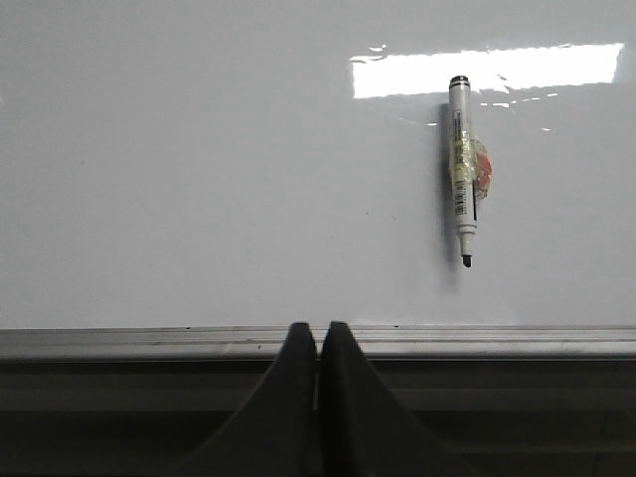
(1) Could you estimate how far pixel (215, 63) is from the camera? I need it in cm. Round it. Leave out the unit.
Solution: 37
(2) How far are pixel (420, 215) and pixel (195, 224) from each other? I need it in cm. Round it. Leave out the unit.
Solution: 16
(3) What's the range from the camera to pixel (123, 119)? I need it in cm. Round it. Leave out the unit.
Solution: 36
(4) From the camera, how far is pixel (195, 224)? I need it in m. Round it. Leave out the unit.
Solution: 0.34
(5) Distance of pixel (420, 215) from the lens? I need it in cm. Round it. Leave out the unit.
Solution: 34
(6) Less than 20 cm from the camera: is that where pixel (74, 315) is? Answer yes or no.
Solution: No.
